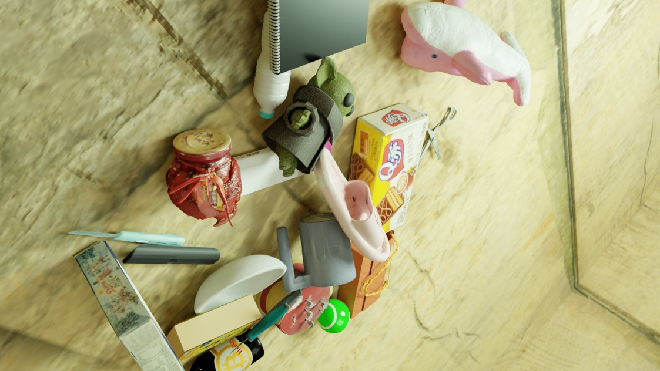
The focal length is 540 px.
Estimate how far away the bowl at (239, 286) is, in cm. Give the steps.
Opposite edges: (195, 299), (286, 266)
Real span parallel to the image plane ≈ 14.6 cm
Span in pixels = √((286 - 195)² + (299 - 266)²) = 97 px
Distance = focal length · real span / span in pixels = 540 · 14.6 / 97 = 81.3 cm
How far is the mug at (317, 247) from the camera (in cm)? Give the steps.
Opposite edges: (314, 214), (323, 287)
Real span parallel to the image plane ≈ 11.8 cm
Span in pixels = √((323 - 314)² + (287 - 214)²) = 74 px
Distance = focal length · real span / span in pixels = 540 · 11.8 / 74 = 86.1 cm
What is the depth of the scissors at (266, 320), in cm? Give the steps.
Opposite edges: (241, 344), (300, 289)
Real span parallel to the image plane ≈ 12.6 cm
Span in pixels = √((300 - 241)² + (344 - 289)²) = 81 px
Distance = focal length · real span / span in pixels = 540 · 12.6 / 81 = 84.0 cm
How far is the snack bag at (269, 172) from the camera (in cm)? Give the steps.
Opposite edges: (241, 195), (304, 173)
Real span parallel to the image plane ≈ 9.8 cm
Span in pixels = √((304 - 241)² + (195 - 173)²) = 67 px
Distance = focal length · real span / span in pixels = 540 · 9.8 / 67 = 79.0 cm
